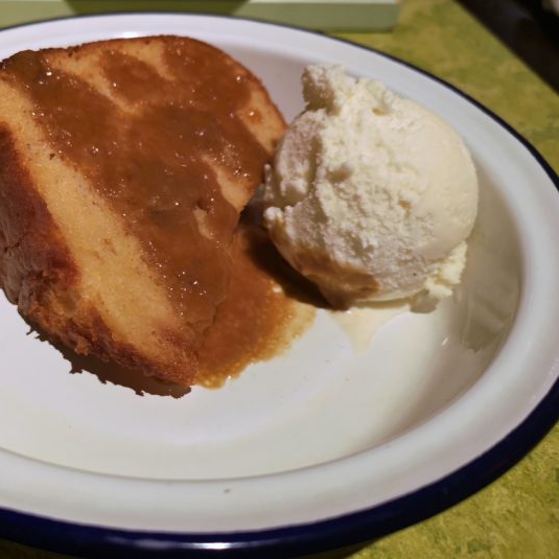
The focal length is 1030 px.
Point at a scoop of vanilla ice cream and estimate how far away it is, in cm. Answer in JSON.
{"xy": [370, 193], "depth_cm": 23.2}
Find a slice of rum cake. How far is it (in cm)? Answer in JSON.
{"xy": [107, 190], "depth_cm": 22.8}
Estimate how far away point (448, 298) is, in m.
0.25
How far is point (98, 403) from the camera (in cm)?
22.5
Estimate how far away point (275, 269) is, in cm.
25.8
